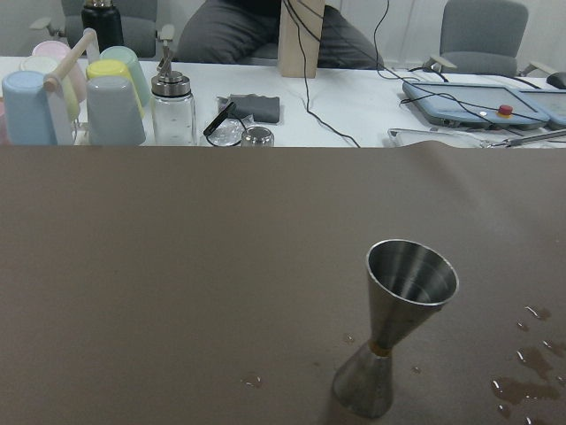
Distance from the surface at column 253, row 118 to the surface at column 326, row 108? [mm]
200 mm

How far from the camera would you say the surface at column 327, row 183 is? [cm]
48.7 cm

